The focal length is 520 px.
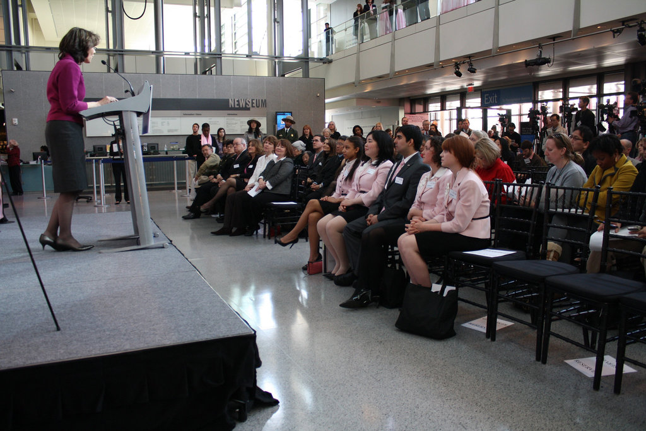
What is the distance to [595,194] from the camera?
268cm

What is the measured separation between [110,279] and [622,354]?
2334mm

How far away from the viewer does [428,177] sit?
352 centimetres

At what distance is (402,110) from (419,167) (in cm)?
1583

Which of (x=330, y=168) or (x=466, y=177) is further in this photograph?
(x=330, y=168)

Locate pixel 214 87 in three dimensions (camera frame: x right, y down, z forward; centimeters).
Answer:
(-280, -329, 1336)

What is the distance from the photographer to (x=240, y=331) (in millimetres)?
1860

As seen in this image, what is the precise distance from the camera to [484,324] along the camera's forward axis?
10.0ft

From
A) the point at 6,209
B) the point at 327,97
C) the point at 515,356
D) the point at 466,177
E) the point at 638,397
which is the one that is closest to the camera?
the point at 638,397

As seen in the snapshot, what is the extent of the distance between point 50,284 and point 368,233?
1.88 metres

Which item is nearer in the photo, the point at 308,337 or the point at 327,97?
the point at 308,337

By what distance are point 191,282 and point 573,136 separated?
12.5ft

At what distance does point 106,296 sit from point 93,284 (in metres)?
0.24

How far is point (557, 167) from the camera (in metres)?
3.76

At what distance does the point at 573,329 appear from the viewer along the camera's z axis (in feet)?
9.85

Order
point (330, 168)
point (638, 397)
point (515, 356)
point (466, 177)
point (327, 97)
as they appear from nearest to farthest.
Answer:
point (638, 397)
point (515, 356)
point (466, 177)
point (330, 168)
point (327, 97)

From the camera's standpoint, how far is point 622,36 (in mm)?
8961

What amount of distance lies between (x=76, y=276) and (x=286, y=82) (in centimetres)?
1212

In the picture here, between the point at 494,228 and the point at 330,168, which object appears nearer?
the point at 494,228

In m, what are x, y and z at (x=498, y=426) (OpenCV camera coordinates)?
(0.65, 0.79, 1.94)

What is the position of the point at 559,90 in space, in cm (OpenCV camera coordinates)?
(606, -320, 1329)

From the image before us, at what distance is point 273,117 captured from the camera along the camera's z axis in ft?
46.1

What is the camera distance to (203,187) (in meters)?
7.69
